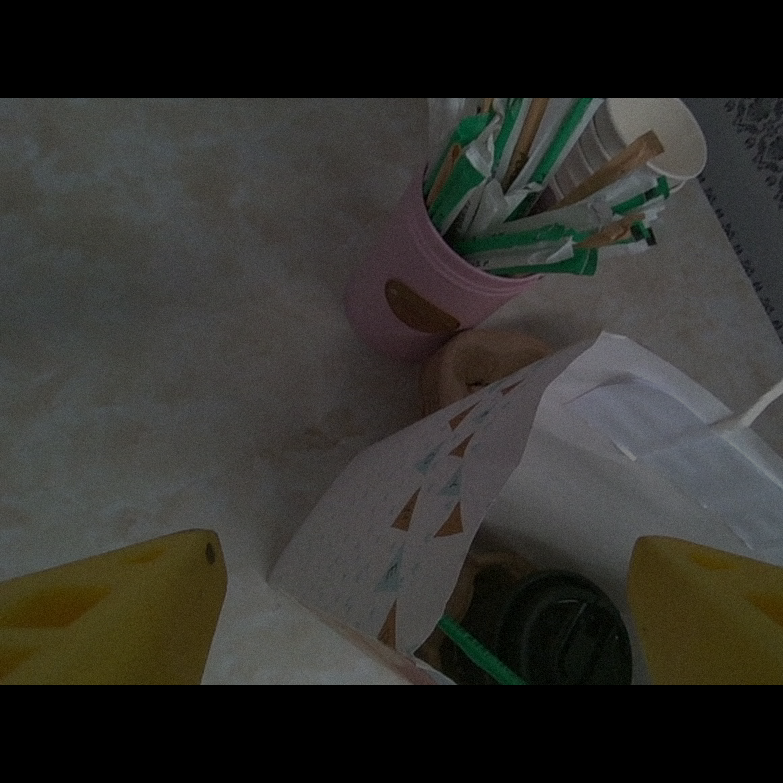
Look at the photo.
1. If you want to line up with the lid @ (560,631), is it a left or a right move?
Relative to the end effector, the lid @ (560,631) falls on the right.
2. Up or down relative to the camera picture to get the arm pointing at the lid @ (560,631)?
In the camera picture, the jaws need to travel toward the lid @ (560,631) by going down.
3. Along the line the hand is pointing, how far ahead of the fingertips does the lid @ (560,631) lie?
Counting only the direction the gripper points, the lid @ (560,631) is ahead of the jaw tips by 125 mm.
